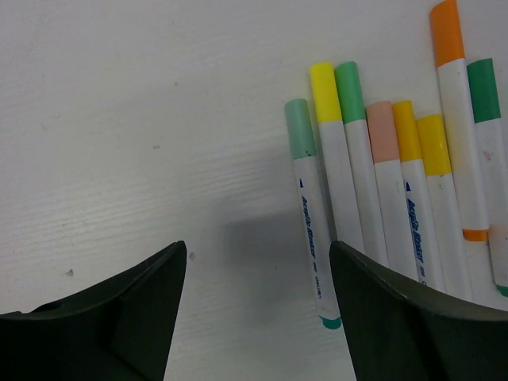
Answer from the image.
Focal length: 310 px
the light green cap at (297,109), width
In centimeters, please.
1.2 centimeters

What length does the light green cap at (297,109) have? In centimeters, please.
3.1 centimeters

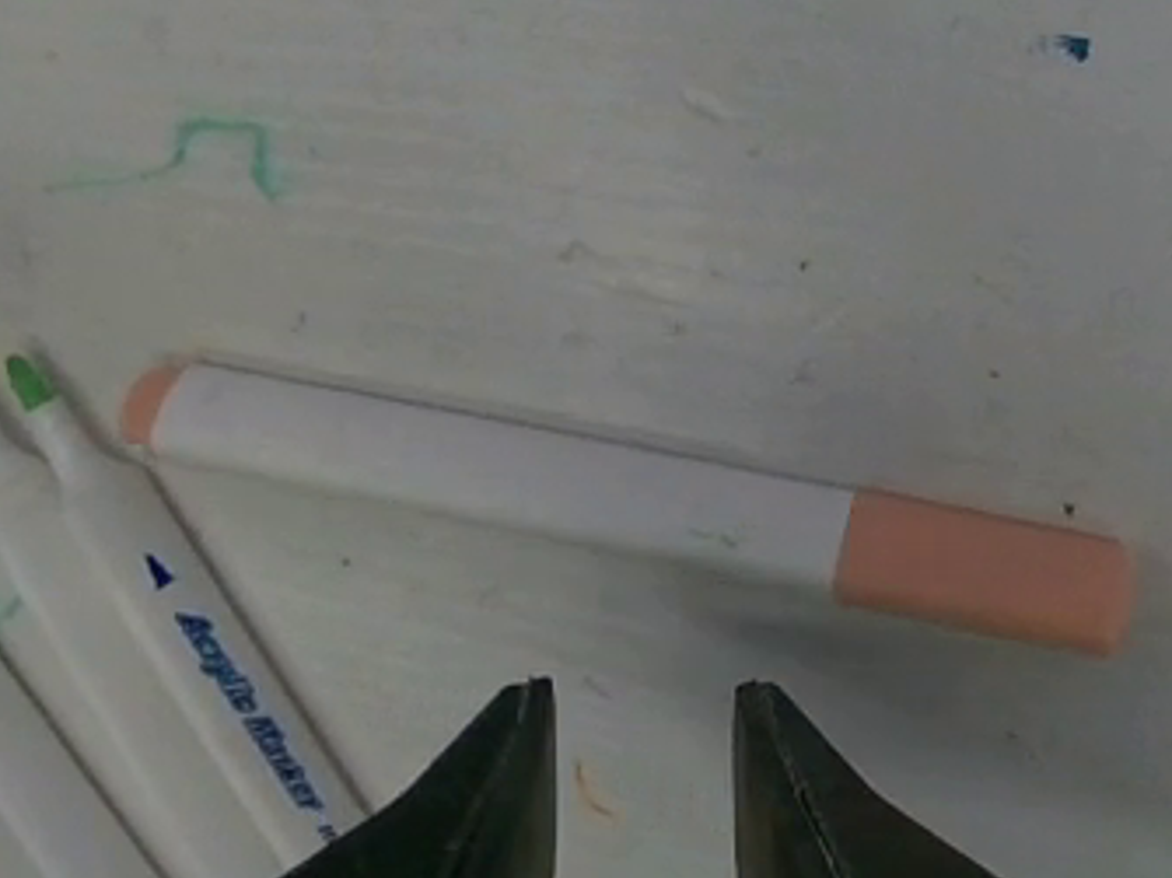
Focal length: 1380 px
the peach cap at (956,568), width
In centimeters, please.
1.3 centimeters

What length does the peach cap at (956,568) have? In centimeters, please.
3.2 centimeters

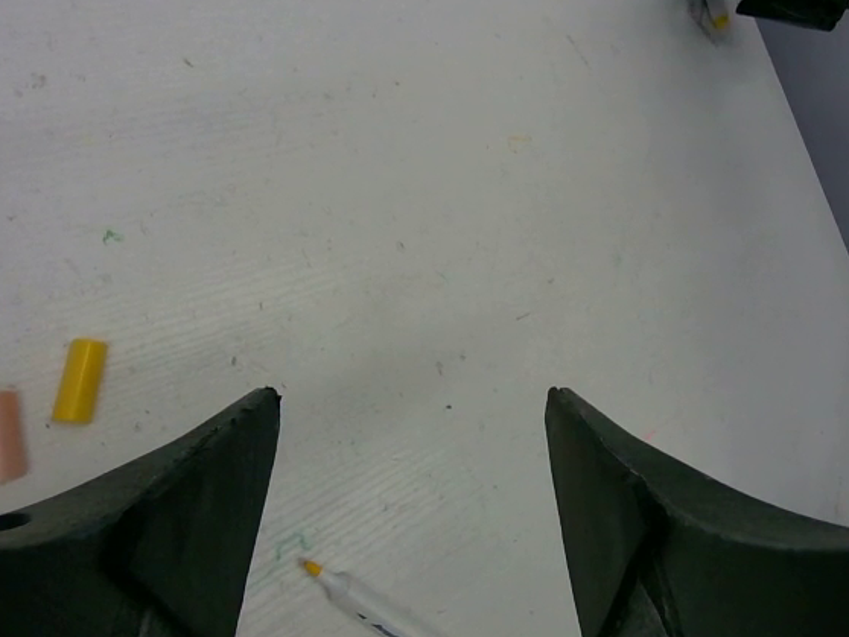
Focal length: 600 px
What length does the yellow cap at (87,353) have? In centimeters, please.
3.0 centimeters

